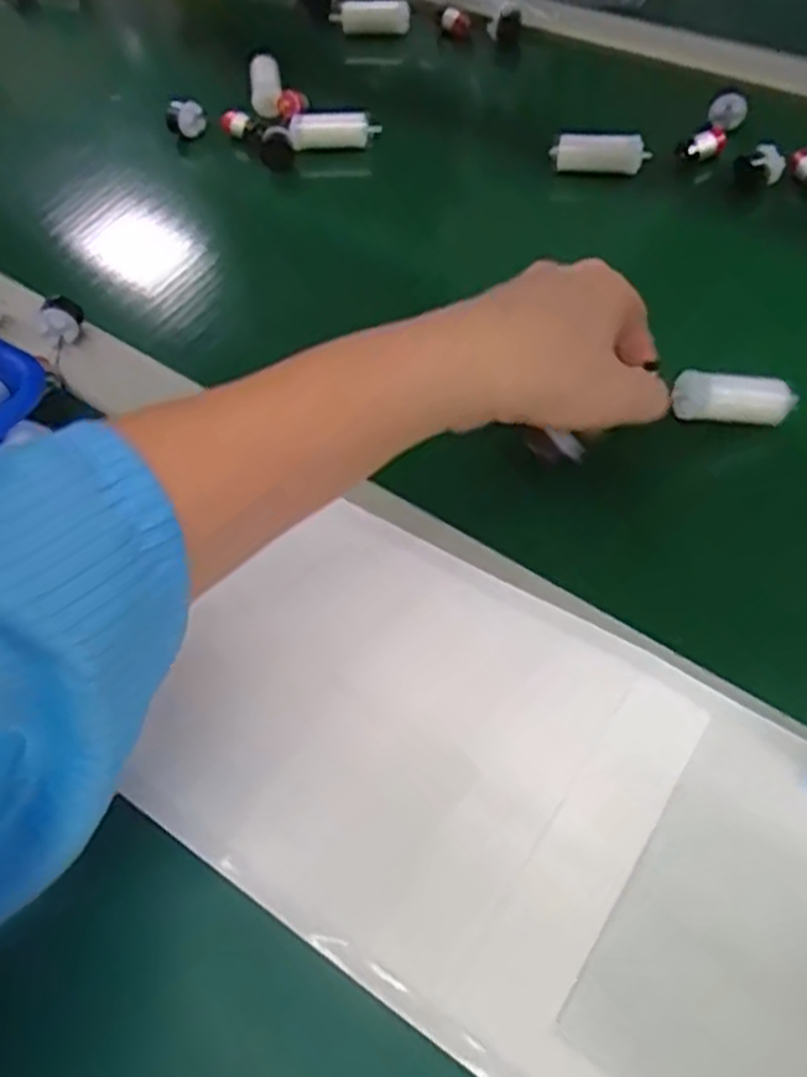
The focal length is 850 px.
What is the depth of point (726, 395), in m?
0.371
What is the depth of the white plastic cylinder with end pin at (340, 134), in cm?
56.7
